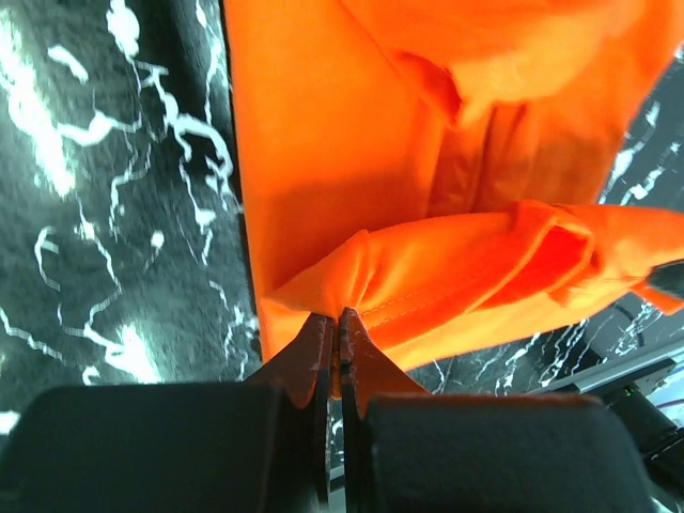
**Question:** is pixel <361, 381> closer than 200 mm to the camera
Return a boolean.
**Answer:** True

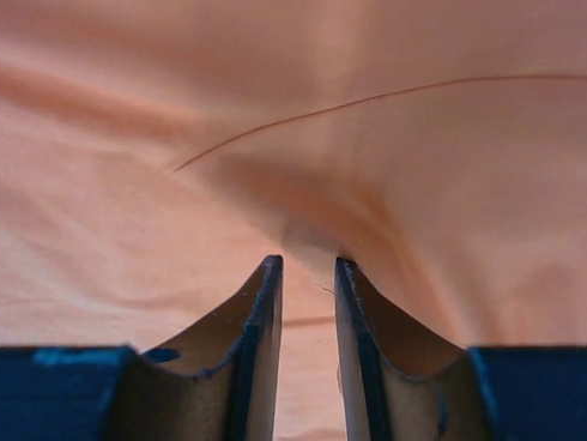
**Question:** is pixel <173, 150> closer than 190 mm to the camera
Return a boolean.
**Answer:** True

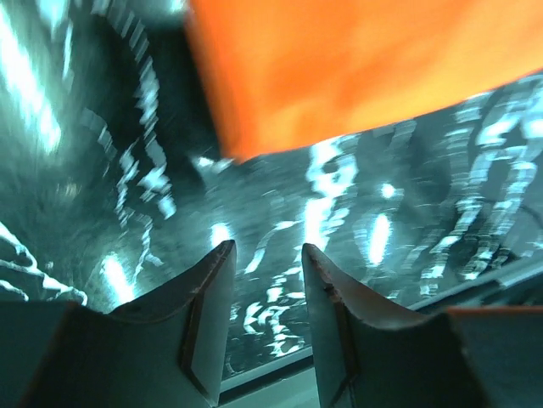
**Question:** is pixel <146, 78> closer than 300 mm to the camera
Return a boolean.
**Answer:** True

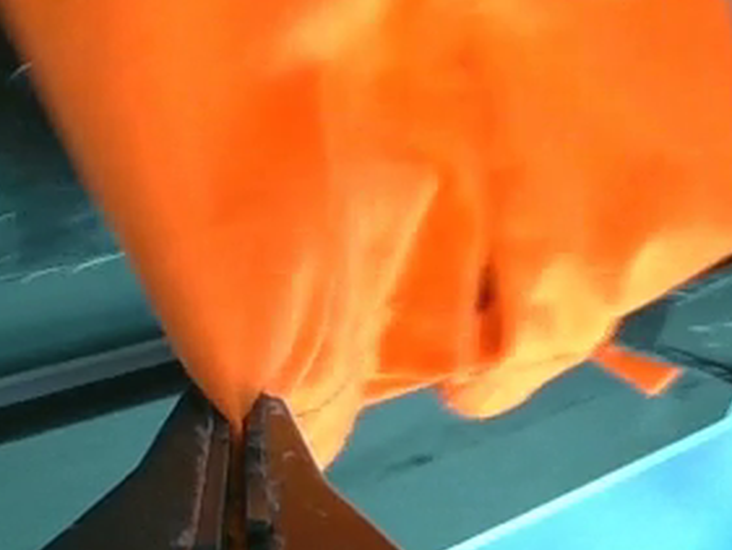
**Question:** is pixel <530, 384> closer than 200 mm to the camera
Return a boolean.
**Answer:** False

